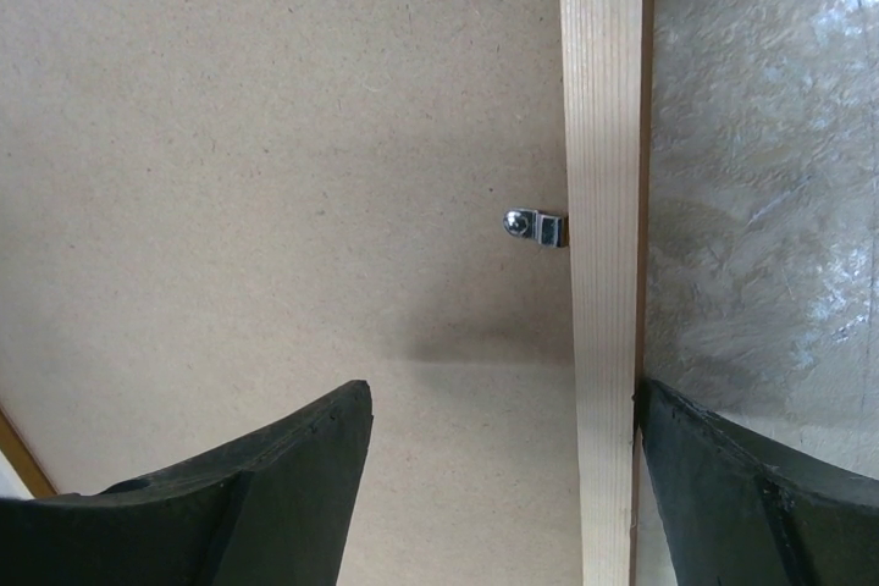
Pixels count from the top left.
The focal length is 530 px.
### am I lined up on the wooden strip at pixel (602, 25) to within 5 cm
Yes or no?
no

### What's the horizontal offset of the small metal clip at pixel (531, 225) from the tool tip in this view? Report lengths in centimetres. Tell me briefly.
Probably 0.7 cm to the right.

### Distance from the jaw tips to the small metal clip at pixel (531, 225) along the approach axis? Report lengths in centimetres. Tell me briefly.
2.4 cm forward.

### How much more forward travel do the fingers need to be level with the wooden strip at pixel (602, 25)? Report lengths in centimetres. Tell me briefly.
The wooden strip at pixel (602, 25): 2.9 cm.

